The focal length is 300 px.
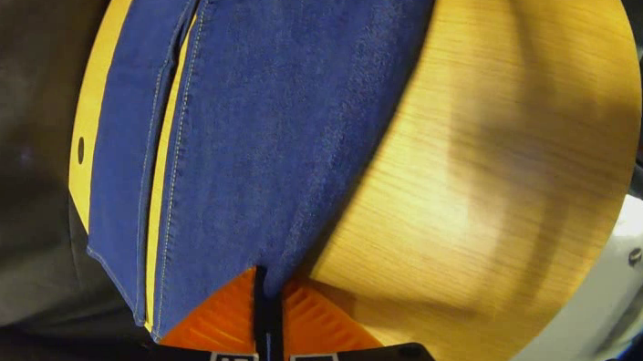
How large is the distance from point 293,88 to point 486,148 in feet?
0.283

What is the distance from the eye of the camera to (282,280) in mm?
125

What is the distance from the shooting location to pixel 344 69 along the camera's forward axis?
0.109 meters

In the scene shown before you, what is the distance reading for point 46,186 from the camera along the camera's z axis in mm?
499

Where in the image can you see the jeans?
(277, 63)

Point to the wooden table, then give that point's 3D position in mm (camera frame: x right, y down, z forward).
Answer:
(513,127), at (66, -18, 82)

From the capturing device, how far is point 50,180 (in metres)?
0.510

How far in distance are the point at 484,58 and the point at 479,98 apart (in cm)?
1.7

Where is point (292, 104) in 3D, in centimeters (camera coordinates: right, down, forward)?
(-1.3, -3.9, 12.6)

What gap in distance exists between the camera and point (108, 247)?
0.294 meters

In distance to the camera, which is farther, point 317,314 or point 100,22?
point 100,22

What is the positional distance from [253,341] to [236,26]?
0.174 meters

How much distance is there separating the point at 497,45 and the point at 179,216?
0.205 metres

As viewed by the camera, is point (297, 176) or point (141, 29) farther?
point (141, 29)

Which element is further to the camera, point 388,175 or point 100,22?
point 100,22

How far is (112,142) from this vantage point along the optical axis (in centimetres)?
27.2

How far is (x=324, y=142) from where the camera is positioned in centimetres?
11.7

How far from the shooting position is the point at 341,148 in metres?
0.113

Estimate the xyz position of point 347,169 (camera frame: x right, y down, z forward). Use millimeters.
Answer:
(10, -5, 112)
